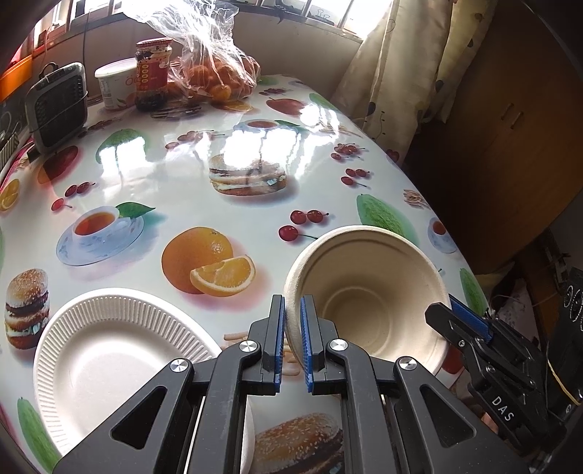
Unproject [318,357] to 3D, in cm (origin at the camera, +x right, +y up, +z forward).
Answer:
(1.1, -4.2, 7.5)

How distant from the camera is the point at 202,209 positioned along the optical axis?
0.21 m

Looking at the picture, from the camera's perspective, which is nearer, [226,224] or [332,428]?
[332,428]

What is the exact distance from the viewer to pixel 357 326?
17.3cm

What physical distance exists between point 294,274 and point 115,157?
0.28 m

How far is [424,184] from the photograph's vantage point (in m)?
0.87

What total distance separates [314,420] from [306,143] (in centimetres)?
35.7

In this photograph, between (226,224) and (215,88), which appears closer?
(226,224)

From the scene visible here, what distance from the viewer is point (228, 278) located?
180 millimetres

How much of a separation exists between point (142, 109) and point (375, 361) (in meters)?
0.46

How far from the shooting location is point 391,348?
0.528ft

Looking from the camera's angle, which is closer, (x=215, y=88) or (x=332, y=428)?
(x=332, y=428)

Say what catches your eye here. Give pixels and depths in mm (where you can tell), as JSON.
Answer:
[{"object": "white tub", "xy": [115, 84]}, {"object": "beige paper bowl", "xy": [368, 292], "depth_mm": 183}, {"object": "fruit-print table", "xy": [204, 204], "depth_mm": 213}, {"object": "white ribbed paper plate", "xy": [120, 350], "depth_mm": 118}, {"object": "red-label jar", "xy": [153, 73]}, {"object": "small grey heater", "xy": [58, 106]}]

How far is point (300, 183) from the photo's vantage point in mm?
270

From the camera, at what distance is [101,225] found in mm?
164

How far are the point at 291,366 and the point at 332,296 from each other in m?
0.07

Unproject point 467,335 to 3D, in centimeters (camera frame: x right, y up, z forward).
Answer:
(12.0, -6.1, 10.6)

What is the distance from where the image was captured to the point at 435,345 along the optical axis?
0.13 meters
